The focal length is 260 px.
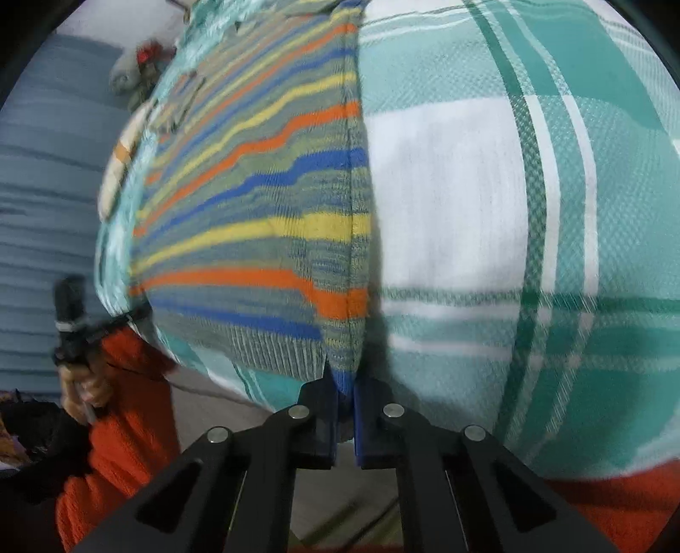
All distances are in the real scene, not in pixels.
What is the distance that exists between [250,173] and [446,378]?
0.442ft

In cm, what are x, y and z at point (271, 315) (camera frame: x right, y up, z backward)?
(-3.5, -1.2, -12.4)

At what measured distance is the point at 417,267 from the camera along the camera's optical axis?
0.081 metres

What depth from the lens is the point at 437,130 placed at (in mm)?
74

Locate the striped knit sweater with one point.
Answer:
(255,203)

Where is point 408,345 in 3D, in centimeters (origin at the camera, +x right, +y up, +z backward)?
(2.3, -1.9, -8.9)

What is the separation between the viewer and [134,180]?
0.364 m

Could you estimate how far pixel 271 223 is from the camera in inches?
4.52

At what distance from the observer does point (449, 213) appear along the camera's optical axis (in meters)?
0.073

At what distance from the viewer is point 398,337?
9.1 cm

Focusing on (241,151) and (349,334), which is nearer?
(349,334)

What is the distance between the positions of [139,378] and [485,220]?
56.1cm

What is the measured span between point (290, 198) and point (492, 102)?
90mm

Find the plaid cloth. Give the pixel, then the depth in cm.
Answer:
(509, 212), 6.3 cm

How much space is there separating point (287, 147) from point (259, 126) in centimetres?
3.9

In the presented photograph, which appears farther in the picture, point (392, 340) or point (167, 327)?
point (167, 327)

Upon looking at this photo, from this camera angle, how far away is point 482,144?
6.6 cm

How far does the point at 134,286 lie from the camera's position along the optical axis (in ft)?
0.899

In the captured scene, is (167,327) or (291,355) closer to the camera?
(291,355)
